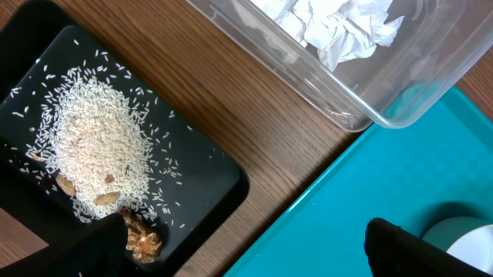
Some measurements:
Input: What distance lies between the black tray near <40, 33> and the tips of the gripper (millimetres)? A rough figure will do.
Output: 296 mm
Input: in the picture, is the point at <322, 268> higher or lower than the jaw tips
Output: lower
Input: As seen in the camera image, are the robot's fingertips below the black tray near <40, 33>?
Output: yes
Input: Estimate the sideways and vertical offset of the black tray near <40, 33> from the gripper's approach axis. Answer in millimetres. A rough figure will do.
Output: left: 209 mm, up: 58 mm
